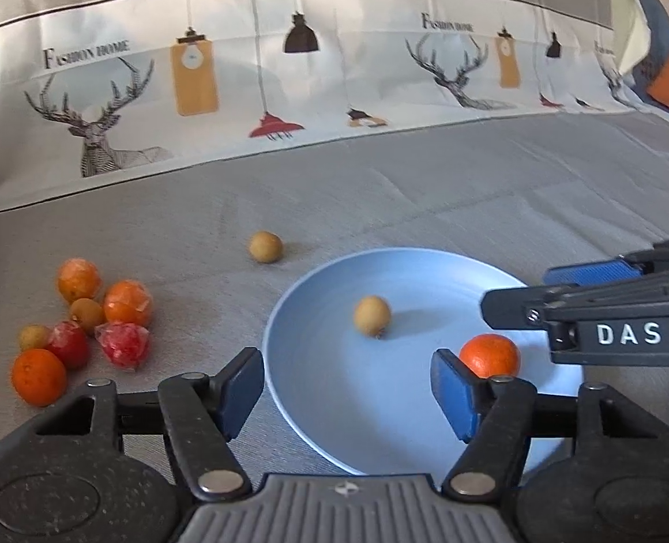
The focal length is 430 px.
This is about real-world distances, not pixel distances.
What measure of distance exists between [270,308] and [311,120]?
38.7 centimetres

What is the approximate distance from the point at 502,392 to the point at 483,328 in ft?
0.705

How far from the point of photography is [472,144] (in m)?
0.574

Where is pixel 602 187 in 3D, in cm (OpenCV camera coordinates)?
(36.5, -11.2, 49.8)

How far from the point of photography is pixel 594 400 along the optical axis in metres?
0.081

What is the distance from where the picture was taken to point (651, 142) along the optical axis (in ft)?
2.248

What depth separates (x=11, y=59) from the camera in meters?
0.407

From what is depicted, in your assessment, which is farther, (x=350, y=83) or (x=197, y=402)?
(x=350, y=83)

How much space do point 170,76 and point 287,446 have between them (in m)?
0.524

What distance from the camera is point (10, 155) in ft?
1.501

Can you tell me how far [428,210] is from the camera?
43.2cm

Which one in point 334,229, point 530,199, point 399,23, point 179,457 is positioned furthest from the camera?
point 399,23

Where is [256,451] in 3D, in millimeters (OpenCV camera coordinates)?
(-43, 99, 221)

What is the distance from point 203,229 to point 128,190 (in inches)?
5.29

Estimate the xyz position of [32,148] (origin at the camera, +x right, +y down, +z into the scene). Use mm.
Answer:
(-424, -165, 473)

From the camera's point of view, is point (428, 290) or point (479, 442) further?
point (428, 290)

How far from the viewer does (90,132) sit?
19.68 inches

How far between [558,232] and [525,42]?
0.592 metres

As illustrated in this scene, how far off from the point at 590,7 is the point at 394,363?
1.123m

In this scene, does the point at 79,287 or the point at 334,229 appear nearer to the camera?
the point at 79,287

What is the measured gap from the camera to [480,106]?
70.1 centimetres

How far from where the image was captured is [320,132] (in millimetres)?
584

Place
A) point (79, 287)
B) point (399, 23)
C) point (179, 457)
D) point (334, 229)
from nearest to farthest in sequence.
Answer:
point (179, 457) < point (79, 287) < point (334, 229) < point (399, 23)
